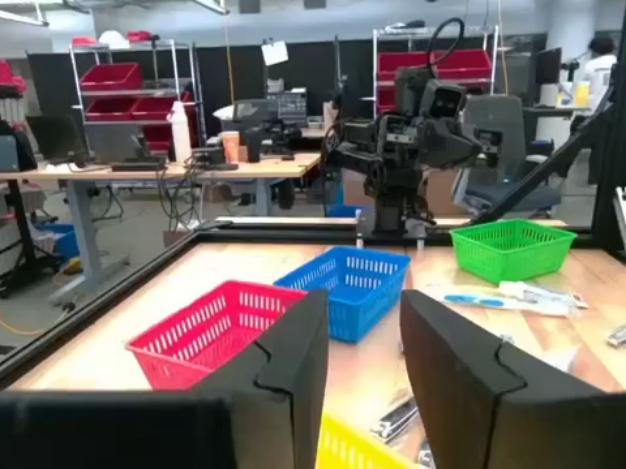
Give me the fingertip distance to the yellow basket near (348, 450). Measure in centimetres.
The fingertips are 18.3 centimetres from the yellow basket near (348, 450).
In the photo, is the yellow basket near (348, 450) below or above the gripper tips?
The yellow basket near (348, 450) appears below the gripper tips in the photo.
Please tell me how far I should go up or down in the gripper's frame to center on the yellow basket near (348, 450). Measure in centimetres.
The up/down offset of the yellow basket near (348, 450) from the tool axis, in the gripper's own frame, is 15.3 centimetres down.
